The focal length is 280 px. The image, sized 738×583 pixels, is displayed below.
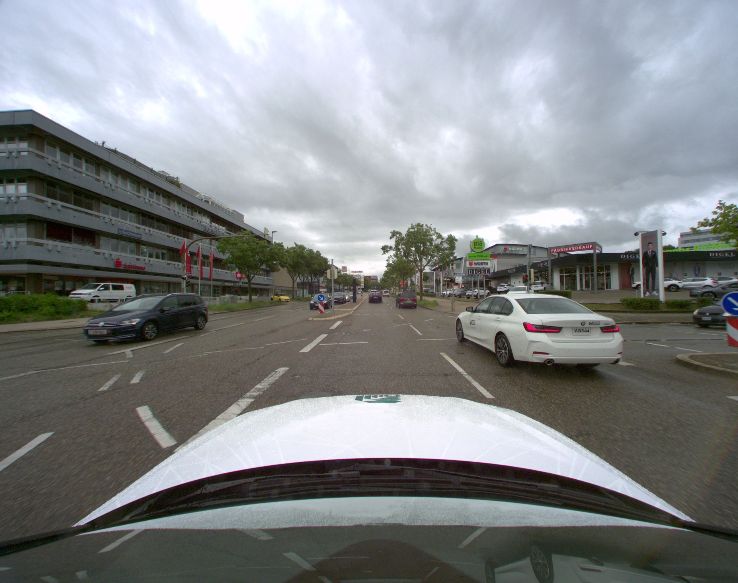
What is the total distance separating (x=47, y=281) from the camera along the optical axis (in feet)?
92.9

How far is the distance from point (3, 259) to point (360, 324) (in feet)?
109

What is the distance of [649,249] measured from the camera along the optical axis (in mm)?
20296

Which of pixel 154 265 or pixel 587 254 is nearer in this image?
pixel 587 254

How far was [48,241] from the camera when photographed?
979 inches

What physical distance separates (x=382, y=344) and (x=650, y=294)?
77.6 feet

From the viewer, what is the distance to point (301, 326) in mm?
12406

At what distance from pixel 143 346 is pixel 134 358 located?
6.64 feet

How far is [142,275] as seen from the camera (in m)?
35.5

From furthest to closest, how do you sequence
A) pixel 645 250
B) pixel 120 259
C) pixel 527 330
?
1. pixel 120 259
2. pixel 645 250
3. pixel 527 330

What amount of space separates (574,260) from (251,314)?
36001 mm

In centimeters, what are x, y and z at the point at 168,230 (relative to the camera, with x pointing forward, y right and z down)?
(4082, -3033, -864)

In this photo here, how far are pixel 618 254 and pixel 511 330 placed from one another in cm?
3859

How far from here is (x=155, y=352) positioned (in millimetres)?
7358

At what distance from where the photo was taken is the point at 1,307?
753 inches

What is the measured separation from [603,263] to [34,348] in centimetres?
4928

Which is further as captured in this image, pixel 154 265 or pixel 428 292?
pixel 428 292

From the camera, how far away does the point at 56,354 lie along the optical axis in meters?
7.60

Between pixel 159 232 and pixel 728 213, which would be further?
pixel 159 232

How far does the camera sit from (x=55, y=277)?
28.8 m

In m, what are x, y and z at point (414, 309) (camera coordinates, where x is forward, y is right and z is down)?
(24.55, 3.64, 1.72)

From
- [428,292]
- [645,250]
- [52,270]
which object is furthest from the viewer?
[428,292]

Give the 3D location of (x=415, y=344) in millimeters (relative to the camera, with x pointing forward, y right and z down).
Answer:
(7959, 1198, 1547)
